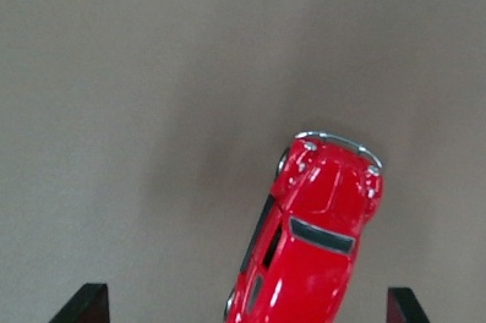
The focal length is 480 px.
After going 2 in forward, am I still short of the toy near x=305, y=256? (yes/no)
no
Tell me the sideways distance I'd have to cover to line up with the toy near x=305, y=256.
right: 0.8 in
